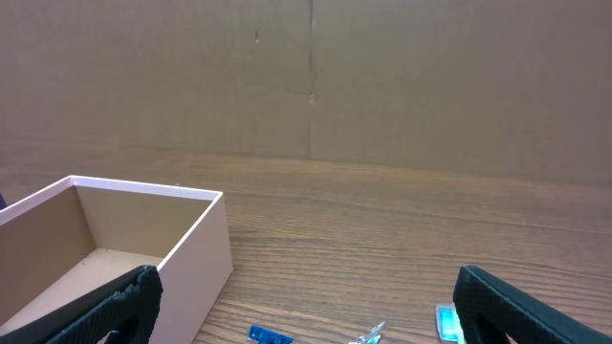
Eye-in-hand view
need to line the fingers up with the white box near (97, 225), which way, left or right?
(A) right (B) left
B
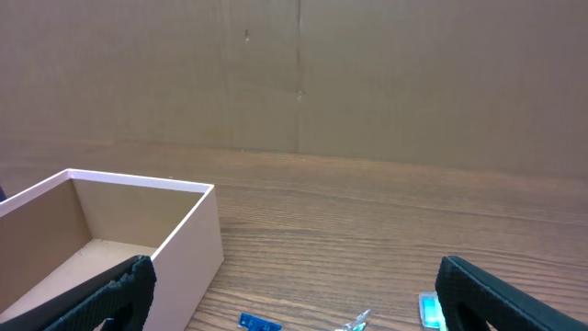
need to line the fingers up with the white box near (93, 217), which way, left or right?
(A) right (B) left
B
